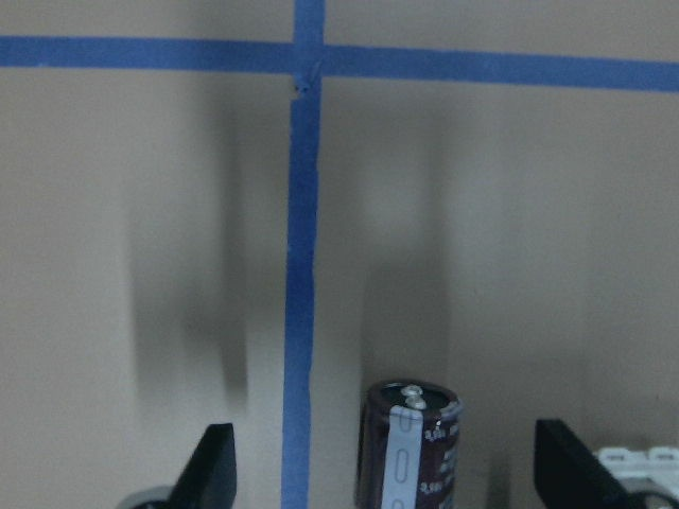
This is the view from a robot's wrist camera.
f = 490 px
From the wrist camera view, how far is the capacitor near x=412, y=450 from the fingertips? The gap is 21 mm.
